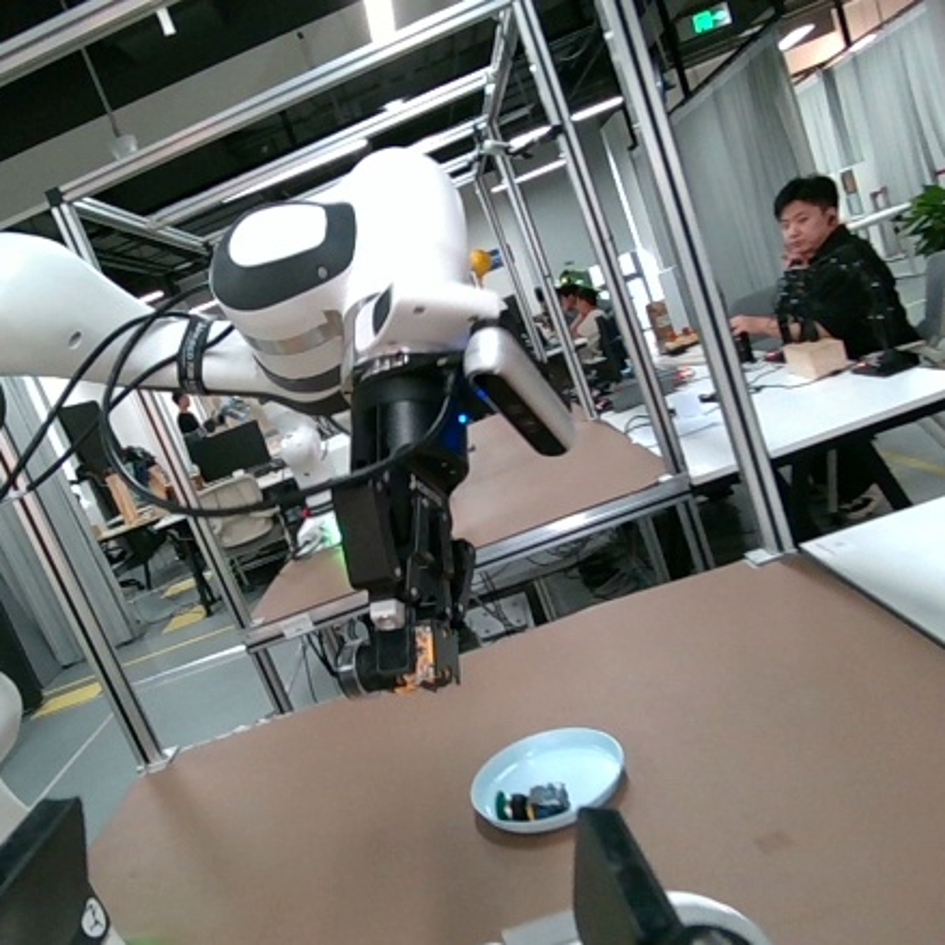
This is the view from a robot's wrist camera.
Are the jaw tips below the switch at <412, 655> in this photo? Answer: yes
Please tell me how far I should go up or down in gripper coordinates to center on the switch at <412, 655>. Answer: down 58 mm
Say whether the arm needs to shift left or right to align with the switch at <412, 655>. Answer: right
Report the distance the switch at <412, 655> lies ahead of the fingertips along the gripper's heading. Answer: 325 mm
